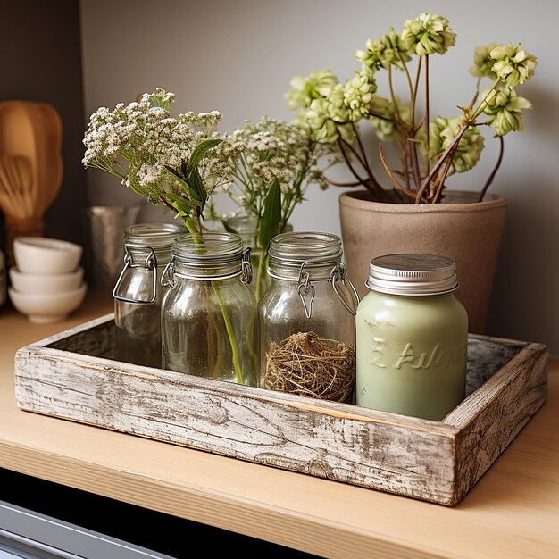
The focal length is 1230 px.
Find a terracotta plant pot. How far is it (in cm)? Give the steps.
Position in the image: (429, 235)
Opposite edges: (341, 221), (496, 253)
Span in pixels = √((496 − 341)² + (253 − 221)²) = 158 px
Actual span ≈ 15.4 cm
Distance = focal length × actual span ÷ span in pixels = 1230 × 15.4 ÷ 158 = 119.9 cm
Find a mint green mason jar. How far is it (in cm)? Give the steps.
Position in the image: (411, 337)
Opposite edges: (411, 254), (411, 414)
Span in pixels = 414 − 254 = 160 px
Actual span ≈ 13.4 cm
Distance = focal length × actual span ÷ span in pixels = 1230 × 13.4 ÷ 160 = 103.0 cm
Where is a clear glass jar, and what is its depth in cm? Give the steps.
Position in the image: (308, 319)
Opposite edges: (304, 233), (312, 396)
Span in pixels = √((312 − 304)² + (396 − 233)²) = 163 px
Actual span ≈ 14.3 cm
Distance = focal length × actual span ÷ span in pixels = 1230 × 14.3 ÷ 163 = 107.9 cm
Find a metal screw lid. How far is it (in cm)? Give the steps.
Position in the image: (412, 274)
Opposite edges: (369, 273), (455, 275)
Span in pixels = √((455 − 369)² + (275 − 273)²) = 86 px
Actual span ≈ 7.2 cm
Distance = focal length × actual span ÷ span in pixels = 1230 × 7.2 ÷ 86 = 103.0 cm
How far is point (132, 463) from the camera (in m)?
1.033
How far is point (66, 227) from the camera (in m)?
1.606
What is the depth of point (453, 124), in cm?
121.7
